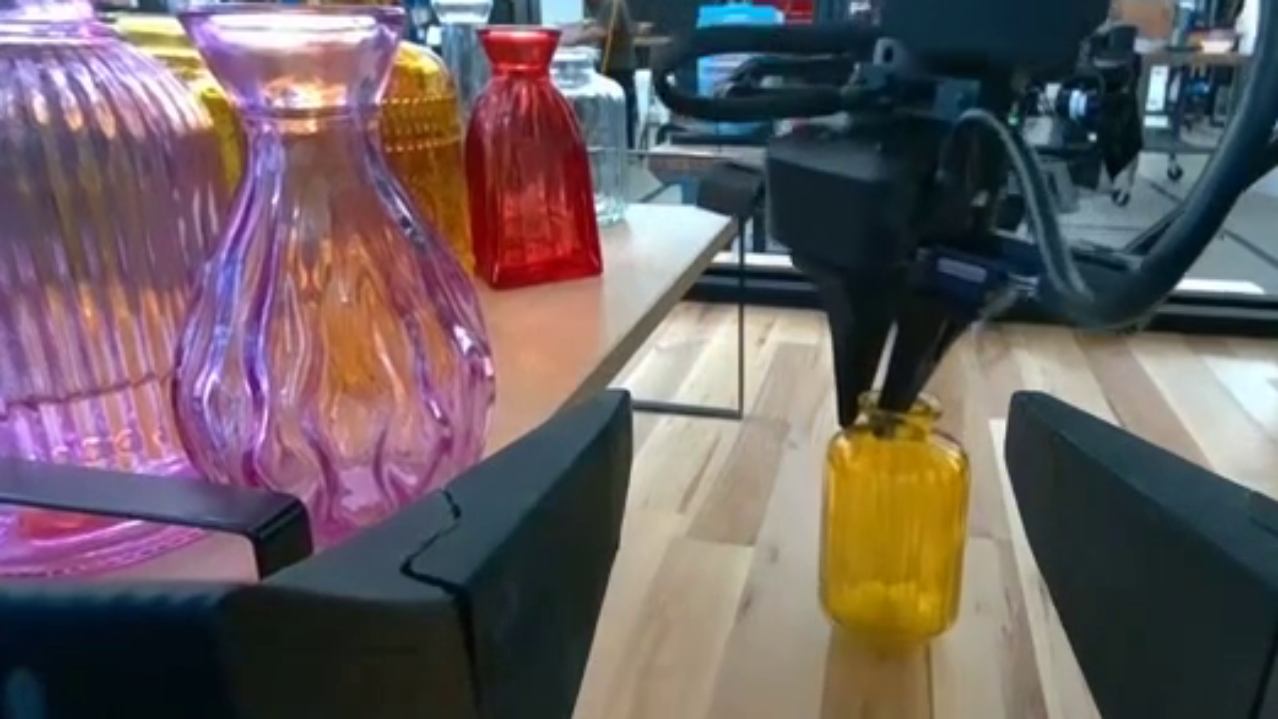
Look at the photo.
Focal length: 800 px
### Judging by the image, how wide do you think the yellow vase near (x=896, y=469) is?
around 5.8 centimetres

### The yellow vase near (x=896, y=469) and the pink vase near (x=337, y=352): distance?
around 21.9 centimetres

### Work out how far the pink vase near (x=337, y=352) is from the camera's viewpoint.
around 15.2 centimetres

